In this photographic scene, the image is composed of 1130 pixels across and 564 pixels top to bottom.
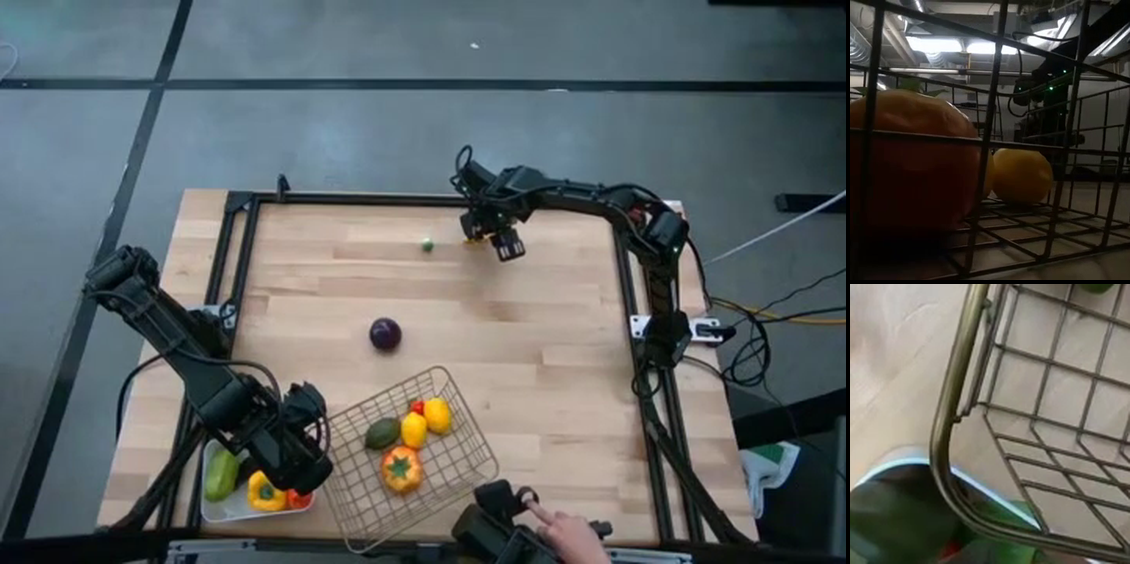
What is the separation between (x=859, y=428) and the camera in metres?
0.23

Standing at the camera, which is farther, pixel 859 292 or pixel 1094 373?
pixel 1094 373

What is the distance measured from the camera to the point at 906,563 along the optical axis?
122mm

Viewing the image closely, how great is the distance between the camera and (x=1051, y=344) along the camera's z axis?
0.794 ft

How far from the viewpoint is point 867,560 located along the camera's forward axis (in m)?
0.11

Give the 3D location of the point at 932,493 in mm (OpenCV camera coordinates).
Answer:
(-19, 23, 158)

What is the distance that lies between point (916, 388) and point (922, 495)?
0.09 meters

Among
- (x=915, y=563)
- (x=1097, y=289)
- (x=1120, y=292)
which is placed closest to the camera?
(x=915, y=563)

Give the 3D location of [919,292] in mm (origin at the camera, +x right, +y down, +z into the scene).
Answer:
(-32, -59, 228)

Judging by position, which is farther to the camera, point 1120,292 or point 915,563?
point 1120,292

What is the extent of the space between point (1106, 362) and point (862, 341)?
119 mm

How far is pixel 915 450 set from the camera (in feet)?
0.78

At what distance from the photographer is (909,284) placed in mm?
227

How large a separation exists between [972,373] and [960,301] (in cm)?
3.3

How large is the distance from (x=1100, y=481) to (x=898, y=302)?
128mm

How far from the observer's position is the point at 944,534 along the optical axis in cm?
15.5

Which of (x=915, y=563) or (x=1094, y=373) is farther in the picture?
(x=1094, y=373)

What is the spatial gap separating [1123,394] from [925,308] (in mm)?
107

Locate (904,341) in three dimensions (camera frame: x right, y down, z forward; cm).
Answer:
(-3.9, -3.7, 23.0)

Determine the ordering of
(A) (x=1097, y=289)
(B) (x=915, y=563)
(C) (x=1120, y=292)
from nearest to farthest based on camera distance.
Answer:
1. (B) (x=915, y=563)
2. (A) (x=1097, y=289)
3. (C) (x=1120, y=292)

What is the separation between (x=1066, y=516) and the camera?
0.838 ft

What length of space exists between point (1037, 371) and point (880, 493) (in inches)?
4.88

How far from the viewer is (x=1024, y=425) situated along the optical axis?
0.24 m
